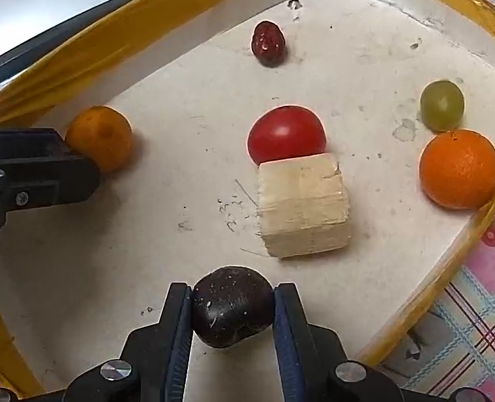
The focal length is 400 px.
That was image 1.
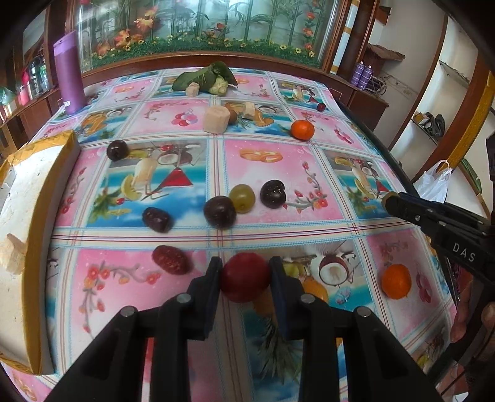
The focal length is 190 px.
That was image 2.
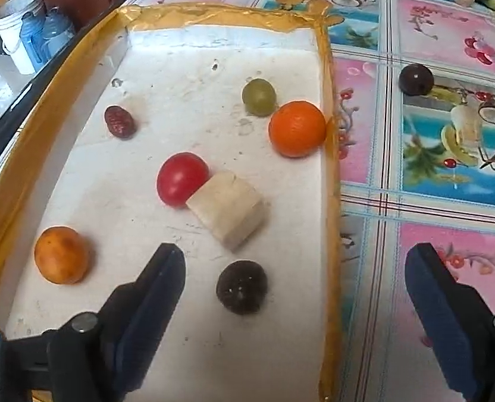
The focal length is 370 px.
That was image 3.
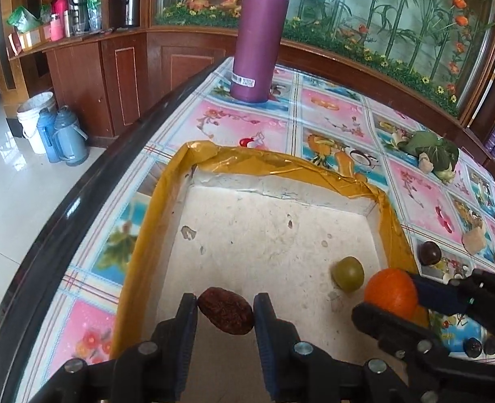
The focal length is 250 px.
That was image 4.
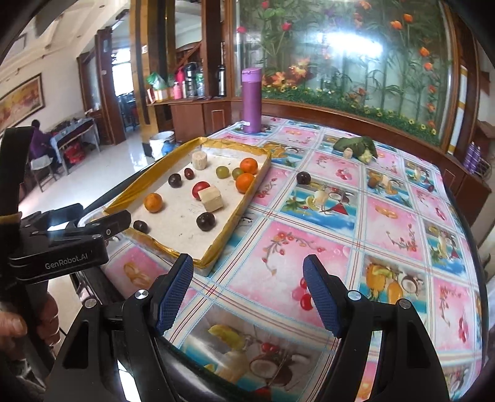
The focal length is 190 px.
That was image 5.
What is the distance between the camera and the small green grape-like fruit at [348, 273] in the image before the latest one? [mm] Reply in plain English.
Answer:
The small green grape-like fruit at [348, 273] in the image before the latest one is at a depth of 165 mm.
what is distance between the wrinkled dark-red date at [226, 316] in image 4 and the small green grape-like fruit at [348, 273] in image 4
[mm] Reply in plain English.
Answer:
The distance from the wrinkled dark-red date at [226, 316] in image 4 to the small green grape-like fruit at [348, 273] in image 4 is 102 mm.
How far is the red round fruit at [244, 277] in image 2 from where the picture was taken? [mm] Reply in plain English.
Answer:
The camera is separated from the red round fruit at [244, 277] in image 2 by 100 mm.
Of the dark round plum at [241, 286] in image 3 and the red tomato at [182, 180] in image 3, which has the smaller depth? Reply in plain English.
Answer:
When the dark round plum at [241, 286] in image 3 and the red tomato at [182, 180] in image 3 are compared by distance to the camera, the closer is the dark round plum.
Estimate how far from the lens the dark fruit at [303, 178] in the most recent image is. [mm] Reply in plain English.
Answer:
The distance from the camera to the dark fruit at [303, 178] in the most recent image is 340 mm.
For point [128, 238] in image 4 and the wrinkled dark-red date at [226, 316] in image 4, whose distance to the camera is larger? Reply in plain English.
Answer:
Comparing how far point [128, 238] in image 4 and the wrinkled dark-red date at [226, 316] in image 4 are from the camera, the farther is point [128, 238] in image 4.
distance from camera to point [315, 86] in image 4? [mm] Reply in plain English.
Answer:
Along the camera's viewing axis, point [315, 86] in image 4 is 442 mm out.
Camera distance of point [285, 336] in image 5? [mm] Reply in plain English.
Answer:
Along the camera's viewing axis, point [285, 336] in image 5 is 149 mm out.
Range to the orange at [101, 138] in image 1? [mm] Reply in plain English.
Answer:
The estimated depth of the orange at [101, 138] in image 1 from the camera is 164 mm.
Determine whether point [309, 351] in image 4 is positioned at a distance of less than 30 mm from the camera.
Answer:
no
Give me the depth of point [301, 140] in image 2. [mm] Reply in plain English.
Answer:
The picture puts point [301, 140] in image 2 at a depth of 261 mm.
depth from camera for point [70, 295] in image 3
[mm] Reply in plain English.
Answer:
Point [70, 295] in image 3 appears at a camera distance of 188 mm.
